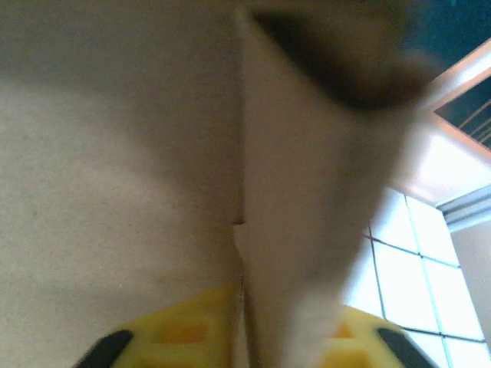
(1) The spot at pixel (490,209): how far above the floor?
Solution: About 4.9cm
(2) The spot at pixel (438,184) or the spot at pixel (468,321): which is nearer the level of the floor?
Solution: The spot at pixel (468,321)
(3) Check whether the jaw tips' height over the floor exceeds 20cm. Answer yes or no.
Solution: No
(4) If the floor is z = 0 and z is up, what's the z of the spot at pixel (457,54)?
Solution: About 16.9cm
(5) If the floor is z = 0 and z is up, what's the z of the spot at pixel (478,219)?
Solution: About 2.7cm
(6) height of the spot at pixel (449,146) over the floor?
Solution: About 8.6cm
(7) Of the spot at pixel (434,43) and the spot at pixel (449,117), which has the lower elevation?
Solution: The spot at pixel (449,117)
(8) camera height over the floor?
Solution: About 22.9cm
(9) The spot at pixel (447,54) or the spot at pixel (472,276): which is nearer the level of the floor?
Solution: The spot at pixel (472,276)
